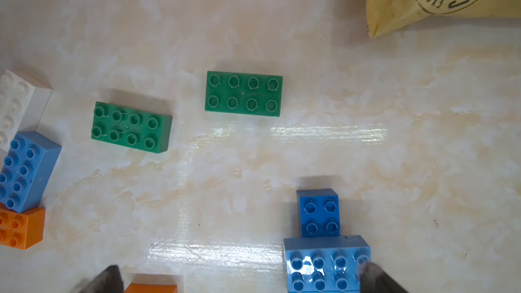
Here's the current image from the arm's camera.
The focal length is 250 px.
Prompt: From this photo, how wide is the dark green two-by-four brick at (123, 126), in cm? Just the number.
Response: 3.1

Prompt: The length of the dark green two-by-four brick at (123, 126) is what, in cm? Just the number.
Response: 6.8

